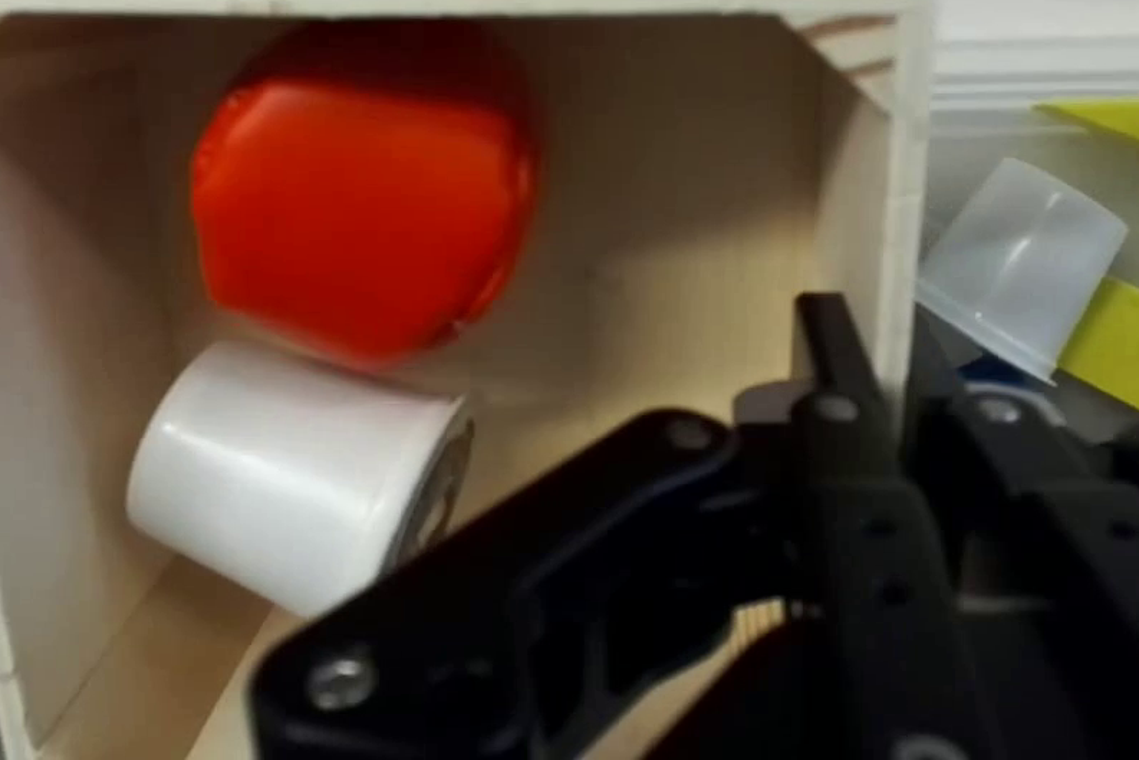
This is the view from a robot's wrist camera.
From the image, the width of the white cup at (1020, 259) is estimated at 4.3 cm.
The box at (733, 108) sits 18.1 cm from the camera.
